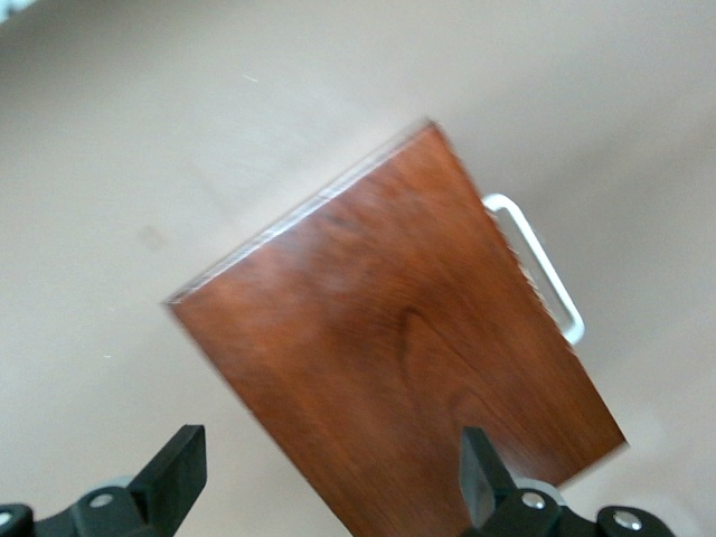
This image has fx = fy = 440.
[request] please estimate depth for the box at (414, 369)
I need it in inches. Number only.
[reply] 14.3
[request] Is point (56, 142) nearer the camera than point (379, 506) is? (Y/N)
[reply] N
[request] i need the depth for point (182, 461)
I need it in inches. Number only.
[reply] 5.2
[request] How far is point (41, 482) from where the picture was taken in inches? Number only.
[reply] 22.9
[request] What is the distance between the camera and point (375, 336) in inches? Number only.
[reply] 14.0
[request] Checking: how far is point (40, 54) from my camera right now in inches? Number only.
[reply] 19.3
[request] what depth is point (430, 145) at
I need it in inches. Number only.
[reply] 13.0
